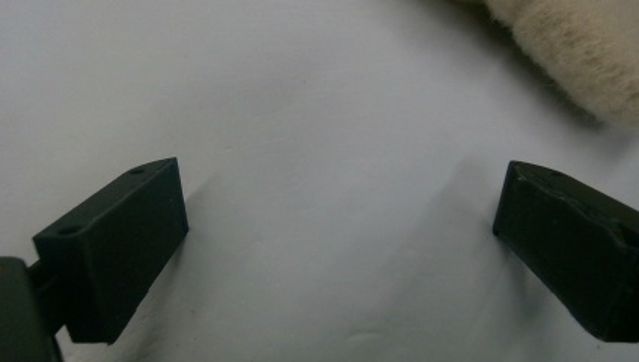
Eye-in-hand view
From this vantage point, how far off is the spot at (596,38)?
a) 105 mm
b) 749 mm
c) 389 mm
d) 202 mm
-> a
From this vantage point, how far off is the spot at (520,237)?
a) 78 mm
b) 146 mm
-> a
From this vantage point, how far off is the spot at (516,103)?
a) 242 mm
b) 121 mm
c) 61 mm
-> b
